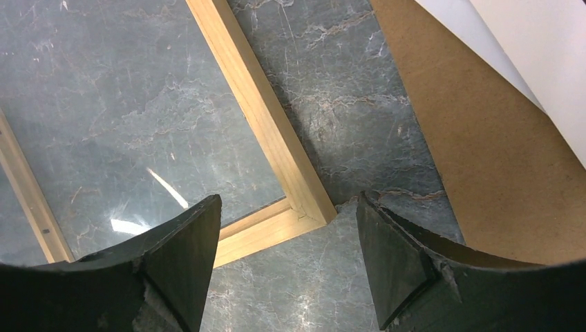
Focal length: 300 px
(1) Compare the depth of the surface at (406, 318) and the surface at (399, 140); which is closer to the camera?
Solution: the surface at (406, 318)
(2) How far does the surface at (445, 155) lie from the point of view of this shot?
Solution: 0.132 metres
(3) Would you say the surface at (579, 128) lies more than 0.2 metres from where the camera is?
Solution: no
